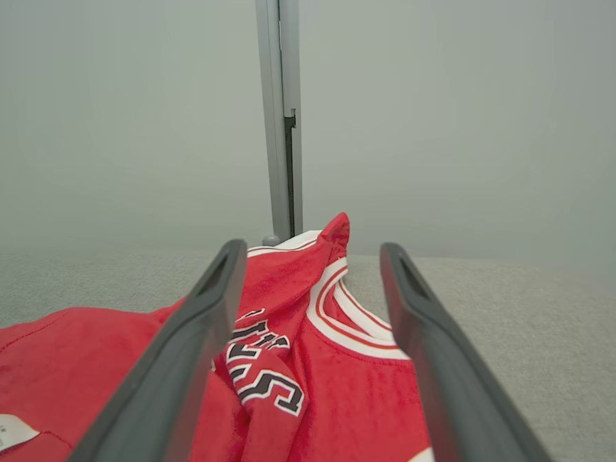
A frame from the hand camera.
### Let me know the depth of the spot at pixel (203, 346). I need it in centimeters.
About 7.4 cm.

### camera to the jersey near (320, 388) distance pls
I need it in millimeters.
About 223 mm.

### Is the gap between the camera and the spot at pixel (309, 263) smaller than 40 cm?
Yes.

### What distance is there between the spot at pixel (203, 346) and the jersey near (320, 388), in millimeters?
About 172 mm.

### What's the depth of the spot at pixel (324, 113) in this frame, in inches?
About 23.8 in.

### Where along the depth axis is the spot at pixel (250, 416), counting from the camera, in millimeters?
About 189 mm.

